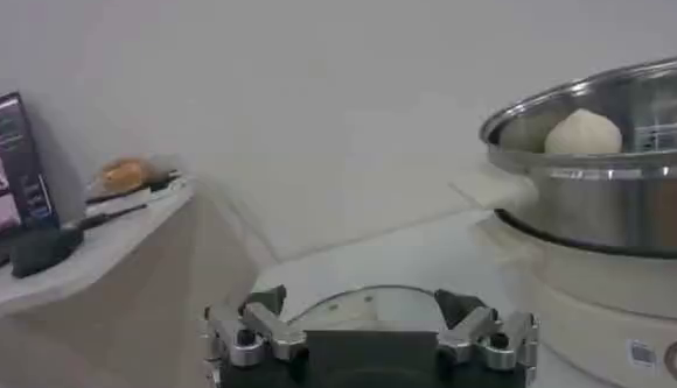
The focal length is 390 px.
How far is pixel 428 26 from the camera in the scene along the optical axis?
0.628m

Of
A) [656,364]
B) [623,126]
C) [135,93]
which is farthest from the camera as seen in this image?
[135,93]

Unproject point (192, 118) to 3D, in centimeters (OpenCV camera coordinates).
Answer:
(-26.5, -13.7, 70.6)

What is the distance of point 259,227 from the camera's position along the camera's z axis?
2.483ft

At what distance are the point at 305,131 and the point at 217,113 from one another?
16.1 centimetres

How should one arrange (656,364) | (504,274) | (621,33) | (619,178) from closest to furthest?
(619,178) → (656,364) → (504,274) → (621,33)

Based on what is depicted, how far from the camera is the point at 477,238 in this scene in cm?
37.8

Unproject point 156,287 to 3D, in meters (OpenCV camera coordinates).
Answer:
(-0.380, 0.196, 0.807)

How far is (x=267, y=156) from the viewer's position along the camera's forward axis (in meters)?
0.715

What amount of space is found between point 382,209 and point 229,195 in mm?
293

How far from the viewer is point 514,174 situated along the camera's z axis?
318 mm

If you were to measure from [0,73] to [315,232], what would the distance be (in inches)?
25.11

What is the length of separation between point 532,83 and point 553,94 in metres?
0.223

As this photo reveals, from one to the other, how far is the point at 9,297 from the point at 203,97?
0.410m

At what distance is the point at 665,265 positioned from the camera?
246mm

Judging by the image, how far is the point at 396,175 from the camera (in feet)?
2.318

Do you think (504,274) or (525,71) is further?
(525,71)

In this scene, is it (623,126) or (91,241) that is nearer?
(623,126)

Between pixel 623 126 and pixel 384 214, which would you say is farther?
pixel 384 214

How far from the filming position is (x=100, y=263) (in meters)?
0.459

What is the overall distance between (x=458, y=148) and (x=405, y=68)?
6.62 inches

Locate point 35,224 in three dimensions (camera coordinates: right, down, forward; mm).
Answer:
(-556, 56, 712)

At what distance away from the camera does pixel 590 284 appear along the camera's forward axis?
0.968ft
